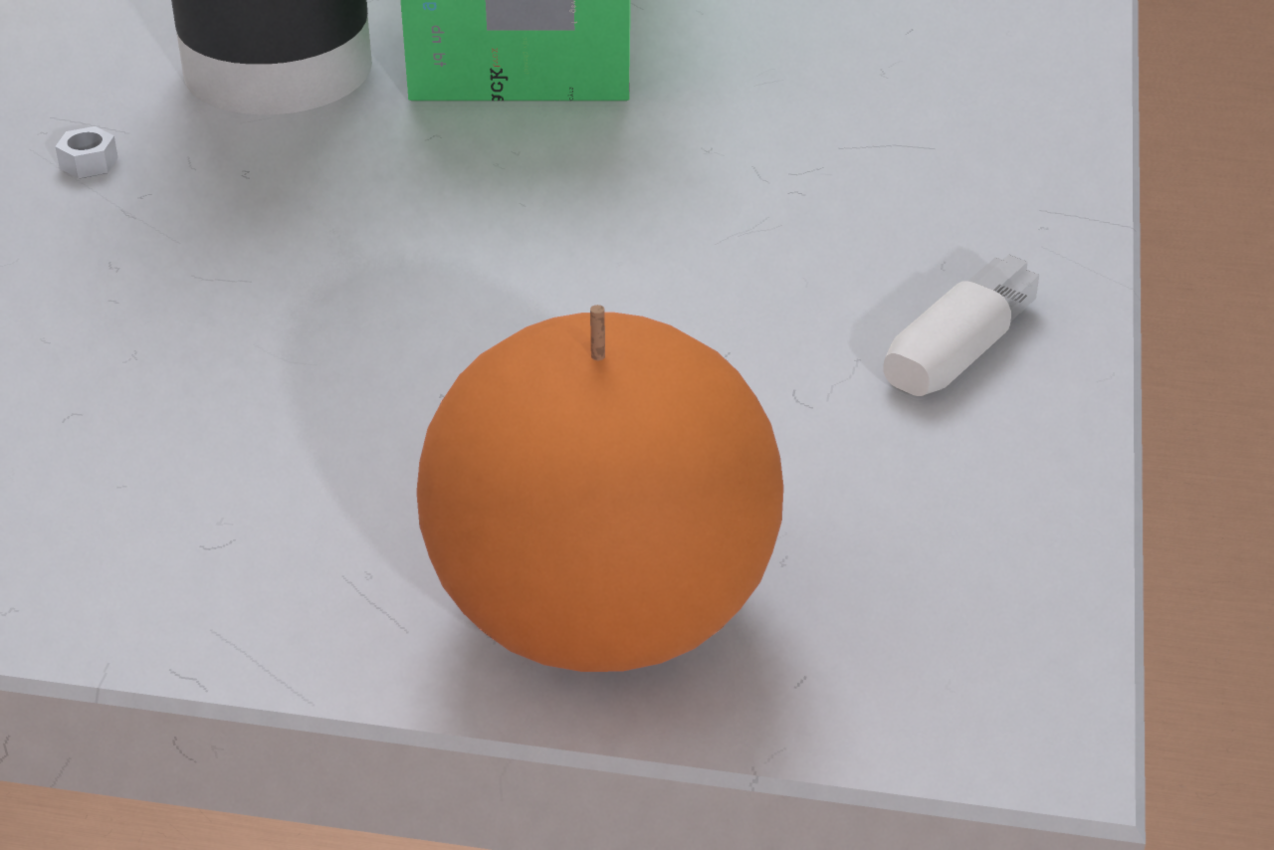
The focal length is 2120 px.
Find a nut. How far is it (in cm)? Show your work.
Location: (87, 152)
Opposite edges: (58, 157), (116, 146)
Span in the image = √((116 − 58)² + (157 − 146)²) = 59 px
True span ≈ 1.4 cm
Distance = focal length × true span / span in the image = 2120 × 1.4 / 59 = 50.3 cm
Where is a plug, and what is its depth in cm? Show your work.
Location: (959, 326)
Opposite edges: (939, 300), (983, 351)
Span in the image = √((983 − 939)² + (351 − 300)²) = 67 px
True span ≈ 1.5 cm
Distance = focal length × true span / span in the image = 2120 × 1.5 / 67 = 47.5 cm
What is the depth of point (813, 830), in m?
0.381
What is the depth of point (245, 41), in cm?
54.5
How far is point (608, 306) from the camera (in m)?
0.490
